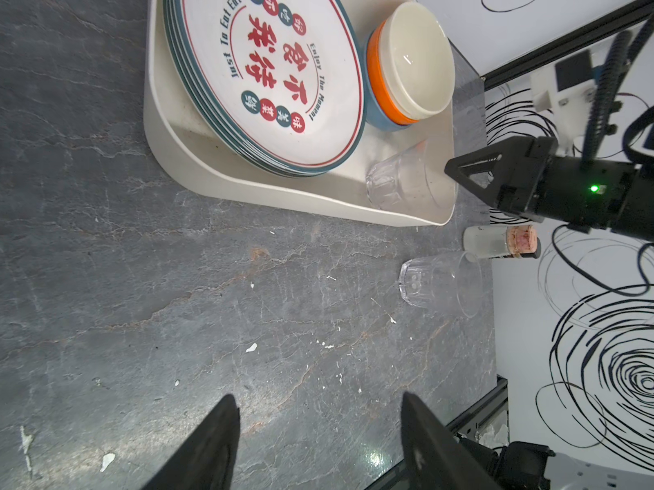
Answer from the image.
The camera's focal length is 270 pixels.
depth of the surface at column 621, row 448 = 54.9 cm
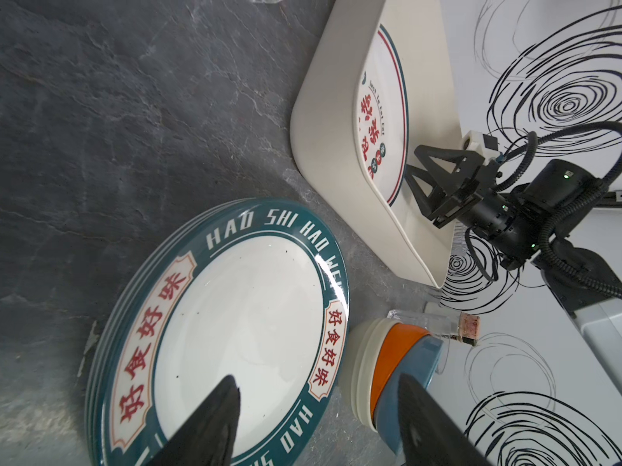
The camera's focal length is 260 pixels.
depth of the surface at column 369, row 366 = 26.5 cm
